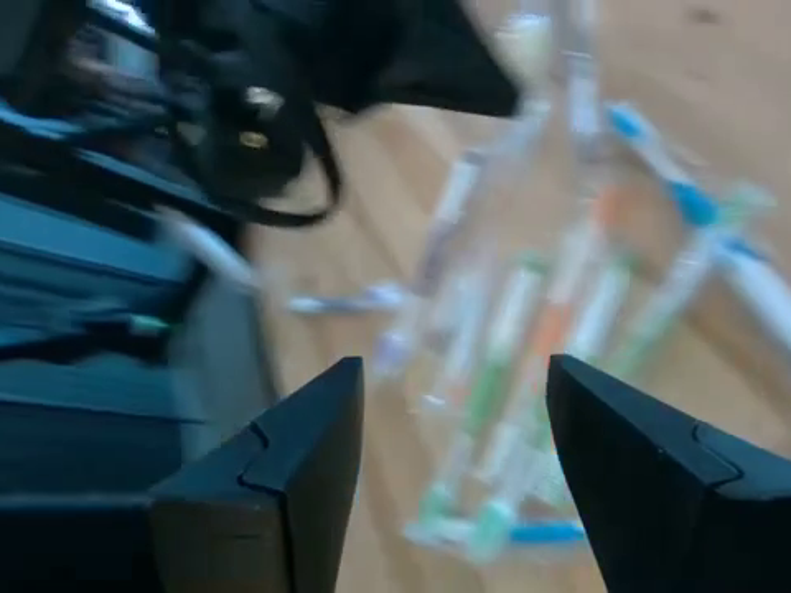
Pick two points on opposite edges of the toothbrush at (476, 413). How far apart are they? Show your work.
Actual span ≈ 18.1 cm
Edges: (434, 524), (536, 258)
Span in pixels = √((536 - 434)² + (524 - 258)²) = 285 px
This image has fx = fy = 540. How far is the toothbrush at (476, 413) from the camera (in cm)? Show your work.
Distance from the camera = focal length × actual span / span in pixels = 540 × 18.1 / 285 = 34.3 cm
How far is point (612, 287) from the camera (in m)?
0.30
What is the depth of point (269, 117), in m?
0.17
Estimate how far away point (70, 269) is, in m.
2.84
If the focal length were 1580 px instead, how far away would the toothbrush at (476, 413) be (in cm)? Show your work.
Distance from the camera = focal length × actual span / span in pixels = 1580 × 18.1 / 285 = 100.3 cm
